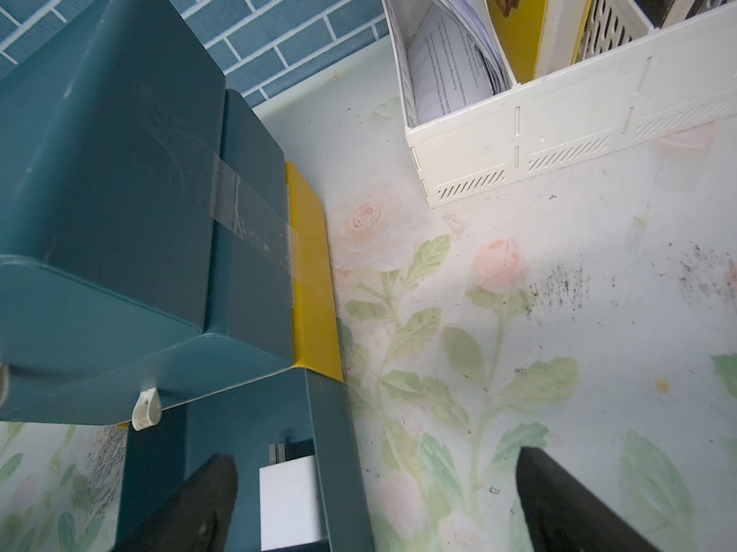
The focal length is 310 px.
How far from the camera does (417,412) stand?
0.246m

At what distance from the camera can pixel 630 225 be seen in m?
0.245

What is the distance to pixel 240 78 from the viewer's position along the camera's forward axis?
1.841 feet

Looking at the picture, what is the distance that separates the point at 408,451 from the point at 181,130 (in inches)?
9.96

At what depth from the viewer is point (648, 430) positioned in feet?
0.631

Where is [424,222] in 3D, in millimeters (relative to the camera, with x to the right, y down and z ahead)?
(57, -50, 318)

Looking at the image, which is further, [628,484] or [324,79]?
[324,79]

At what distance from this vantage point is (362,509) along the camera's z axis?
22.3cm

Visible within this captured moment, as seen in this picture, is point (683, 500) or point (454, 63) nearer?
point (683, 500)

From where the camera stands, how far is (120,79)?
150mm

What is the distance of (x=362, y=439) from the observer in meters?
0.253

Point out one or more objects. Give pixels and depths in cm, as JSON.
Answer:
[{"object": "table", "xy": [590, 287], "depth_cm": 23.7}]

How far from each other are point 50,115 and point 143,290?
75 mm

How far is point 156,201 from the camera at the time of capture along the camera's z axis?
146mm

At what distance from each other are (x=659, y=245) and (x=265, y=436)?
35.4cm

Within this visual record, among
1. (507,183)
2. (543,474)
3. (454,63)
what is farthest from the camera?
(454,63)

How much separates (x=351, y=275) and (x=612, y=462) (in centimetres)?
24.2

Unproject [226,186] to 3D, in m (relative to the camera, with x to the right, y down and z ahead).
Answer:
(-0.092, -0.054, 0.201)
